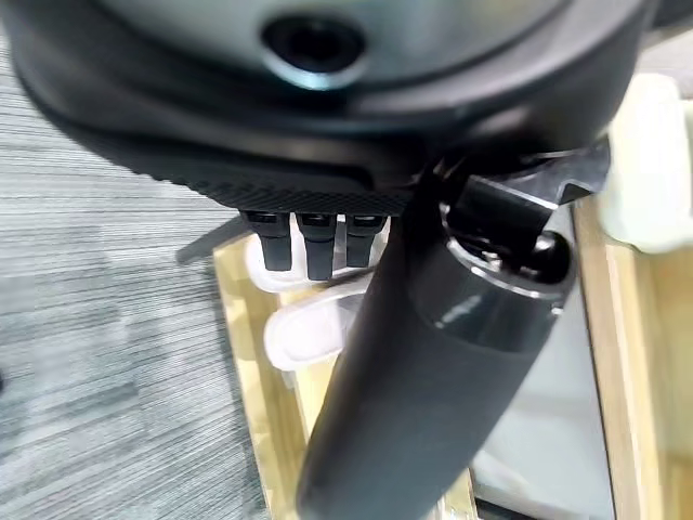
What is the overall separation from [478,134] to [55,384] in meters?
0.695

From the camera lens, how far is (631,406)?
0.218 m

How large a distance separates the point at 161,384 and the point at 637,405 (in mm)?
673

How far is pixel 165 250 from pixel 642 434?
27.18 inches

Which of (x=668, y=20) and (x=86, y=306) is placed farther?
(x=86, y=306)

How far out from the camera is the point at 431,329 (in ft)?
0.202

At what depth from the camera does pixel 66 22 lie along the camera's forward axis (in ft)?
0.127

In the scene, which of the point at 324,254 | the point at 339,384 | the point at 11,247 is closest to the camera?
the point at 339,384

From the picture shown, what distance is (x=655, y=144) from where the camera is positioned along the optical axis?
0.569ft

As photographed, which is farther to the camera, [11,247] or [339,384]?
[11,247]

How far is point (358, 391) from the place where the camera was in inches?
3.12

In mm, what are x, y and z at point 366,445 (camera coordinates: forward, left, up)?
(82, -1, -43)

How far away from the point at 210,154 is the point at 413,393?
60 millimetres

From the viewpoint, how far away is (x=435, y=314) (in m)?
0.060

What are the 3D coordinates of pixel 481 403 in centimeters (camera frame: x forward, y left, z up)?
(6.9, -2.5, -2.7)

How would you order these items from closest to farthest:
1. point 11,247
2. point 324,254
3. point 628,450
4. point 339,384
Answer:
point 339,384, point 324,254, point 628,450, point 11,247

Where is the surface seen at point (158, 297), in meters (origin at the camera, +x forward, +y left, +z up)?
(0.596, 0.369, -0.045)

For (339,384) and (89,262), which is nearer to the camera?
(339,384)

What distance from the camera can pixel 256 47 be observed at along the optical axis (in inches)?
1.61

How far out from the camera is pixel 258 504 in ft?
2.295

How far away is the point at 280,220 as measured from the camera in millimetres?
121

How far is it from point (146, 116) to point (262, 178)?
20 mm

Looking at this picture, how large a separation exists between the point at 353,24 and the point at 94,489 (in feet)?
2.474
